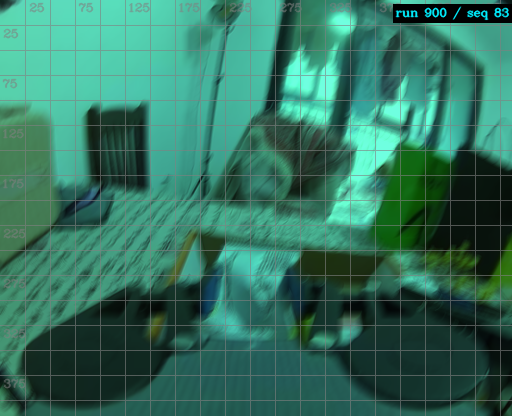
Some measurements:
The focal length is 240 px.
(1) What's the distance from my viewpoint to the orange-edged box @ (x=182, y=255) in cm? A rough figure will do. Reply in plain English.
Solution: From the lens, the orange-edged box @ (x=182, y=255) is about 28 centimetres away.
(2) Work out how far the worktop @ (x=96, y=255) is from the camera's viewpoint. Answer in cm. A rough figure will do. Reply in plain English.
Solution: The range from the camera to the worktop @ (x=96, y=255) is 33 centimetres.
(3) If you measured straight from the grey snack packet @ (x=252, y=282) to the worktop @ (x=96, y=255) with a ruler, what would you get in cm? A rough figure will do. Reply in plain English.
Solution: A straight line from the grey snack packet @ (x=252, y=282) to the worktop @ (x=96, y=255) would be 33 centimetres long.
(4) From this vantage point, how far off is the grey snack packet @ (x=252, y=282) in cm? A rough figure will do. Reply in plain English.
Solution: The grey snack packet @ (x=252, y=282) has a depth from the camera of 13 centimetres.
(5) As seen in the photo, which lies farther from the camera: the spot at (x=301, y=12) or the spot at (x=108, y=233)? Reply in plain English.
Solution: Between the spot at (x=108, y=233) and the spot at (x=301, y=12), the one that lies farther from the camera is the spot at (x=301, y=12).
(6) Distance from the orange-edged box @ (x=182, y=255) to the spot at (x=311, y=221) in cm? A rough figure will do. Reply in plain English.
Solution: Taking depth into account, the spot at (x=311, y=221) and the orange-edged box @ (x=182, y=255) are 40 centimetres apart.
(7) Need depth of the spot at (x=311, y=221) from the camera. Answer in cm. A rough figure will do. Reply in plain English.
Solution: The depth at the spot at (x=311, y=221) is 60 centimetres.
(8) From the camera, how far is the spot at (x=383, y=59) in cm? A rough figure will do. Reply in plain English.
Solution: Relative to the camera, the spot at (x=383, y=59) sits at a depth of 199 centimetres.
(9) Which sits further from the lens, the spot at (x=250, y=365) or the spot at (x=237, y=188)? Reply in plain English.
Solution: For the spot at (x=237, y=188) versus the spot at (x=250, y=365), the deeper object is the spot at (x=237, y=188).
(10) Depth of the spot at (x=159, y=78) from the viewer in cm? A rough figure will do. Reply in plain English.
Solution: In this image, the depth of the spot at (x=159, y=78) is roughly 105 centimetres.
